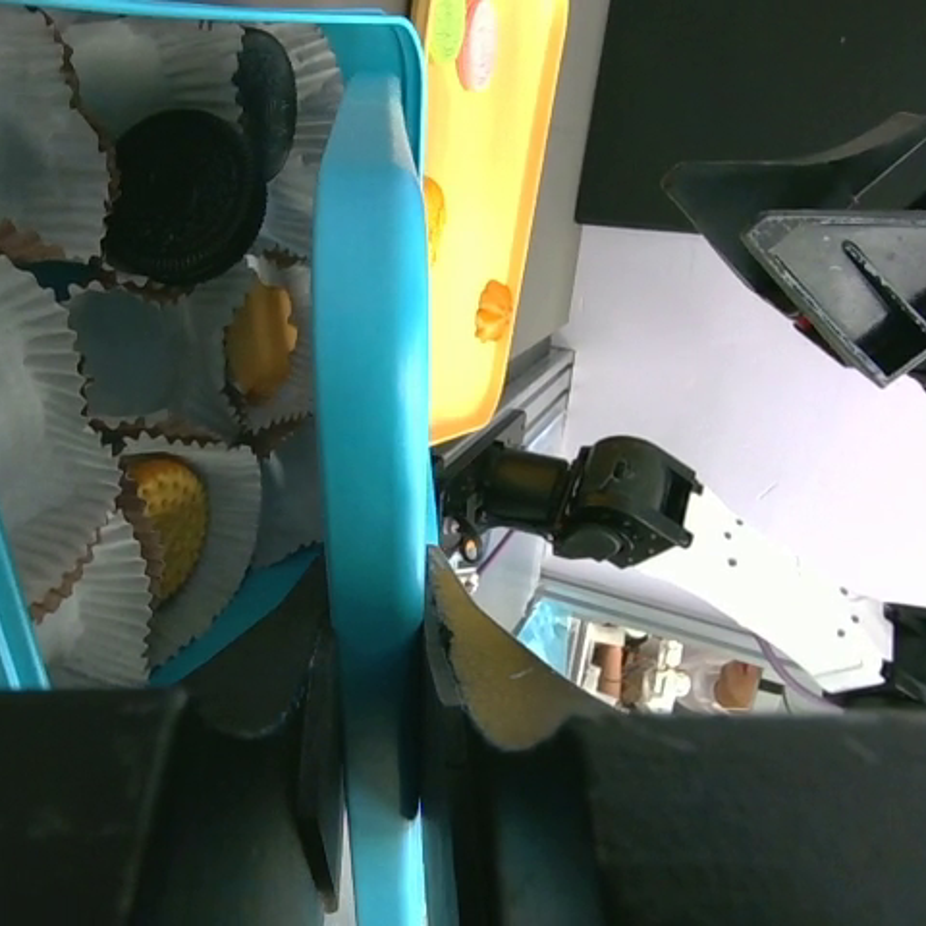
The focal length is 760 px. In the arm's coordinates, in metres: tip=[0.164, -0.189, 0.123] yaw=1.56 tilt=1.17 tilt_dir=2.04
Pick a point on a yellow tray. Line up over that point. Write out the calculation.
Yellow tray: pixel (485, 134)
Spot straight below the gripper: (47, 476)
Gap right in the image ≈ 0.356 m
Gap up in the image ≈ 0.072 m
Image right, in the arm's axes = (cos(yaw), sin(yaw)) = (cos(1.56), sin(1.56)) = (0.011, 1.000)
Image up, in the arm's axes = (-sin(yaw), cos(yaw)) = (-1.000, 0.011)
Move = gap right × image right + gap up × image up = 0.356 × (0.011, 1.000) + 0.072 × (-1.000, 0.011) = (-0.068, 0.357) m
Goal = tip + move = (0.164, -0.189) + (-0.068, 0.357) = (0.096, 0.168) m
Distance to move = √((-0.068)² + 0.357²) = 0.363 m
Lined up already (within 0.02 m)? 0.363 ≥ 0.02, so no
